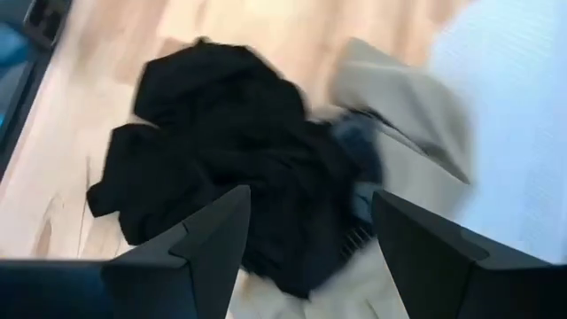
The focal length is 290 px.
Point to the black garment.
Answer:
(225, 191)

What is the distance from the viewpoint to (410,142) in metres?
0.318

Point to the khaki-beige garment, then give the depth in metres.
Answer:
(403, 112), 0.324 metres

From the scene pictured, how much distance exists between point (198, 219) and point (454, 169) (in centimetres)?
31.9

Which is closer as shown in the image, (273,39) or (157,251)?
(157,251)

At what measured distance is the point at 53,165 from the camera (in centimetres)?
32.5

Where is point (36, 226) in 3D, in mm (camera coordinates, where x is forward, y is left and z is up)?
(318, 276, -74)

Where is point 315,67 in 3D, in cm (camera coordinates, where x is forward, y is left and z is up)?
(40.2, -4.5, 13.0)

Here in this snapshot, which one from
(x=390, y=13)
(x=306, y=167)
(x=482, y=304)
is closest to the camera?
(x=482, y=304)

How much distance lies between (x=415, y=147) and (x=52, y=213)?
1.363 feet

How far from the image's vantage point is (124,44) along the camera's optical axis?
351 millimetres

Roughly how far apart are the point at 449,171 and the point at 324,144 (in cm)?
14.1

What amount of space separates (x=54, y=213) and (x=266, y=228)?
0.799ft

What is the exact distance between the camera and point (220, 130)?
0.307 m

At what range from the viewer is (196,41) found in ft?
1.207

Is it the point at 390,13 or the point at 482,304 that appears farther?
the point at 390,13

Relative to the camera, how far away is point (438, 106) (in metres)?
0.319

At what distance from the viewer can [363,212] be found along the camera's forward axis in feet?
1.022

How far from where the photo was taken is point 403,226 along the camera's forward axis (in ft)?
0.274
